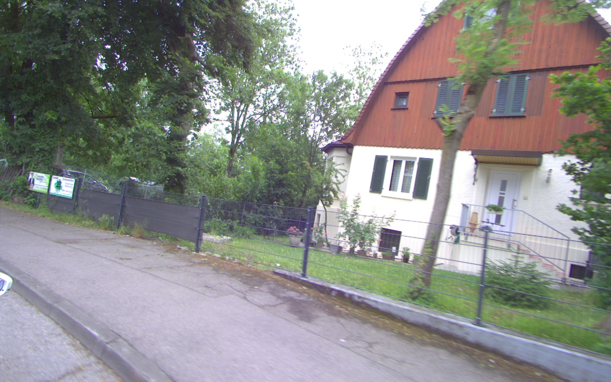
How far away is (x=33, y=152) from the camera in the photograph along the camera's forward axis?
9.03 meters

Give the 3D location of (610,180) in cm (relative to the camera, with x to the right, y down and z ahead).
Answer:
(505, -30, 523)

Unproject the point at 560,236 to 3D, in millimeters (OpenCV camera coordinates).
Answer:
(7447, 1043, 9212)

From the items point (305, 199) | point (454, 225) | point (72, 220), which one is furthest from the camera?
point (305, 199)

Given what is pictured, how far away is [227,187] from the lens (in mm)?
16630

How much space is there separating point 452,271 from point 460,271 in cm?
49

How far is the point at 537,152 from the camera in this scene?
8.86 m

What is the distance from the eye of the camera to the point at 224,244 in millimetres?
8887

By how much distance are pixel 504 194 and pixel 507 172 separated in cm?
69

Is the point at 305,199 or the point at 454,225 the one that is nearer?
the point at 454,225

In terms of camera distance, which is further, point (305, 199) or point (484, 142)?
point (305, 199)

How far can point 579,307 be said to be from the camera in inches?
203

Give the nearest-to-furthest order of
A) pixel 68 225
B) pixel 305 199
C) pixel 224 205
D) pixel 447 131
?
1. pixel 447 131
2. pixel 68 225
3. pixel 224 205
4. pixel 305 199

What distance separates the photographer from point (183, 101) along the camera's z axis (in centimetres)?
839

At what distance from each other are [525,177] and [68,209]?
13.2 metres

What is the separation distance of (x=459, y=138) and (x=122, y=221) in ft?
23.3

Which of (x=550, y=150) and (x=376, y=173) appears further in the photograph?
(x=376, y=173)

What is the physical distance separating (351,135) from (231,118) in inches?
454

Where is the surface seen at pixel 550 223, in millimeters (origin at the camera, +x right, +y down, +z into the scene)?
(7274, 684, 9395)

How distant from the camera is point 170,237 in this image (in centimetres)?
744

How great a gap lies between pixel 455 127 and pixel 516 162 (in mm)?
7337

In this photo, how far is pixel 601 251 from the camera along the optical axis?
5.58m

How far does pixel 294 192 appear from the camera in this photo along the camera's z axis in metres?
20.0
